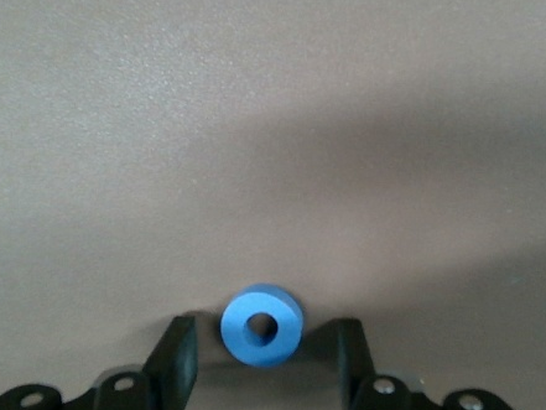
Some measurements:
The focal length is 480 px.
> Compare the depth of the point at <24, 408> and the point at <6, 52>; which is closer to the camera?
the point at <24, 408>
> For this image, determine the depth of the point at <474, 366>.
0.155 m
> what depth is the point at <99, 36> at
0.150 m
